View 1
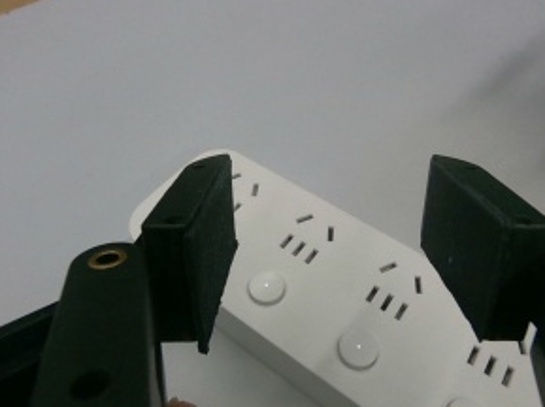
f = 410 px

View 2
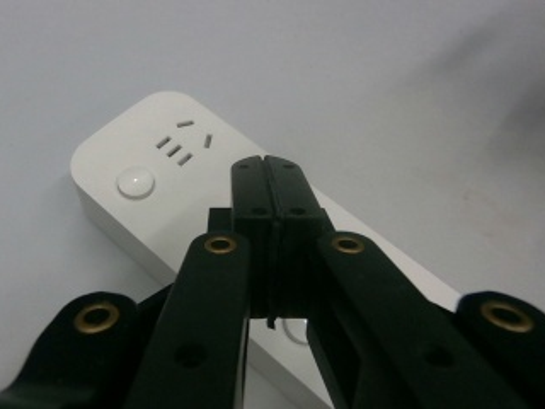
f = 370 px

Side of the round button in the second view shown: left.
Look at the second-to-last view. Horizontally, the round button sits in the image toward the right.
